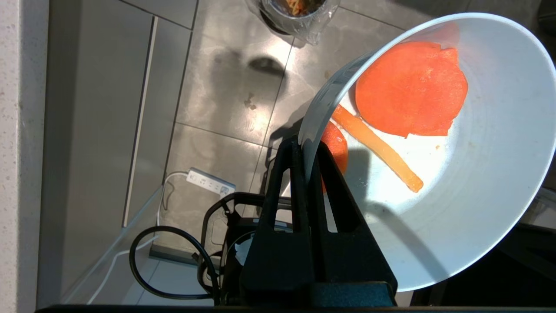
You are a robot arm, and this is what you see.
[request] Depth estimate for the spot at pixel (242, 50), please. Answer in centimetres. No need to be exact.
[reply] ~108 centimetres.
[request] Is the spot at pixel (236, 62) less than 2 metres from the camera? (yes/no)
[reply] Yes.
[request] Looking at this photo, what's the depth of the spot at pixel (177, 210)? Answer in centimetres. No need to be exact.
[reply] ~131 centimetres.
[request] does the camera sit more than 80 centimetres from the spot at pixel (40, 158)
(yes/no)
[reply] No.
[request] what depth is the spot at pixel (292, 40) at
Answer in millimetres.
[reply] ~1073 millimetres.
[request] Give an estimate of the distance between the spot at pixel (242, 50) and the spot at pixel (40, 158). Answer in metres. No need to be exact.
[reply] ~0.85 metres.
